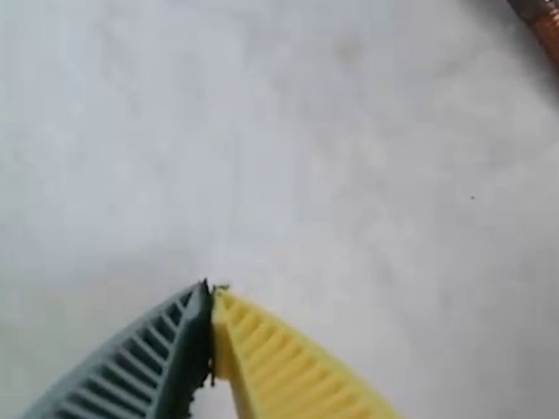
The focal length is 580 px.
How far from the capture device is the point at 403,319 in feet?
0.473

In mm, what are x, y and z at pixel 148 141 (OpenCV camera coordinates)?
(-35, -18, 152)

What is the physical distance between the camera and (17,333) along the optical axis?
5.62 inches

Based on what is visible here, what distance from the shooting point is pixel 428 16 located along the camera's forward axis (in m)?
0.159

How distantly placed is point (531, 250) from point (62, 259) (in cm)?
11.8

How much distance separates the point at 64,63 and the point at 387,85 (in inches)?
3.46

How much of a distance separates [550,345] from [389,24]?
3.58 inches

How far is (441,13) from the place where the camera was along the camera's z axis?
159mm

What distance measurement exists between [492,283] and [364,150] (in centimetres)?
4.6

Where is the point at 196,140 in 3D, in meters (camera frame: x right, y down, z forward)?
(-0.022, -0.018, 0.152)

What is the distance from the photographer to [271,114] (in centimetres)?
15.4

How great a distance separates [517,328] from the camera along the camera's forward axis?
0.472 ft

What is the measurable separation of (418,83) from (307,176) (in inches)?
1.53

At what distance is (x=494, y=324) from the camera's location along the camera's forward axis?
0.472ft

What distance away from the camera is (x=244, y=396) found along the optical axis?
0.328 ft

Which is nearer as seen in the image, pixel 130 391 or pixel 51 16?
pixel 130 391

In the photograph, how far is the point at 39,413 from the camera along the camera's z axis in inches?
3.48

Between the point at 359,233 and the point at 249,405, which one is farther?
the point at 359,233

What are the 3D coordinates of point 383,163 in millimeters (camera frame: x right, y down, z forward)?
(27, -12, 151)
